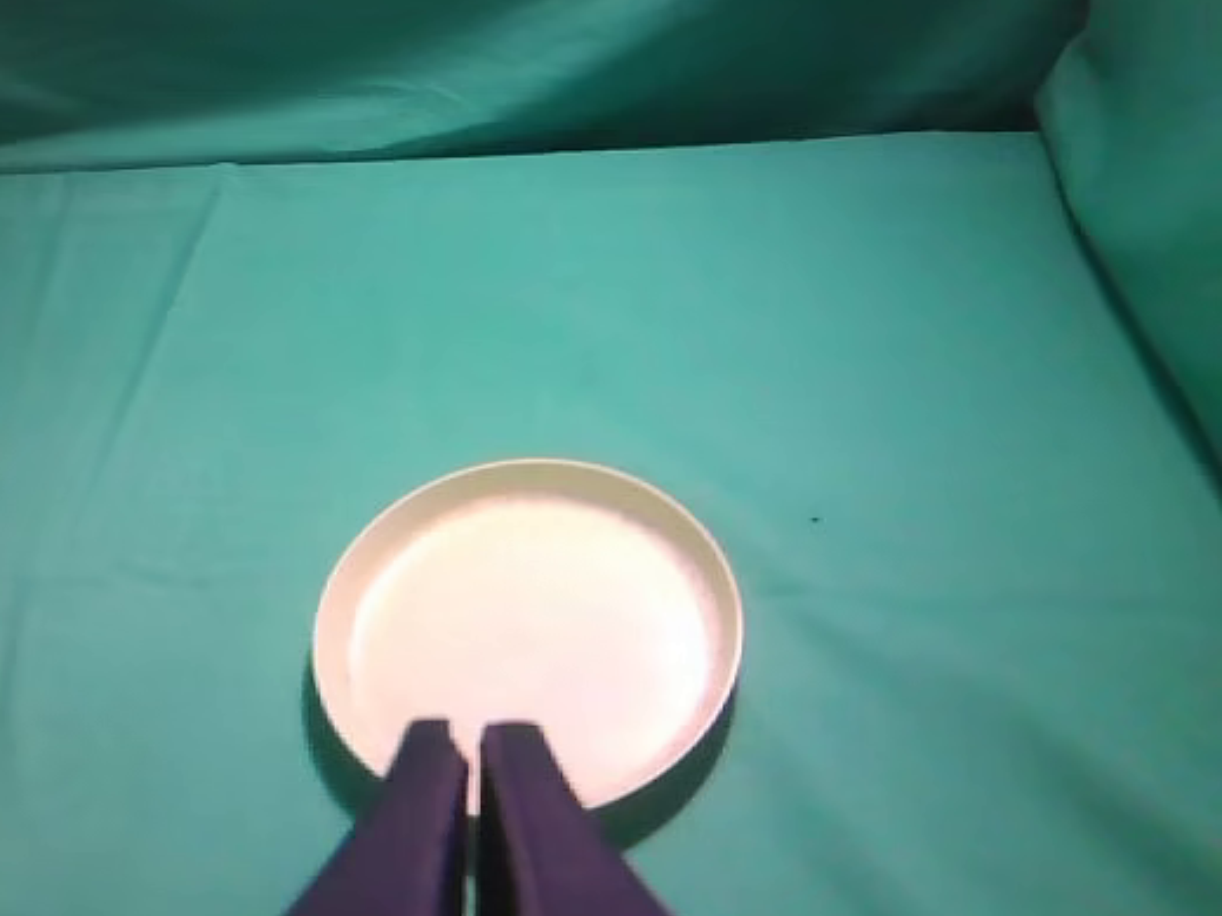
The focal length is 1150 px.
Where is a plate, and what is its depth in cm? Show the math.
Location: (554, 594)
Edge pixels: (313, 642), (743, 626)
Apparent span = √((743 - 313)² + (642 - 626)²) = 430 px
True span ≈ 18.3 cm
Depth = focal length × true span / apparent span = 1150 × 18.3 / 430 = 48.9 cm
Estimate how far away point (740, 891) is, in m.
0.428
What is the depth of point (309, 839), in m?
0.465
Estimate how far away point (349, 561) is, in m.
0.531
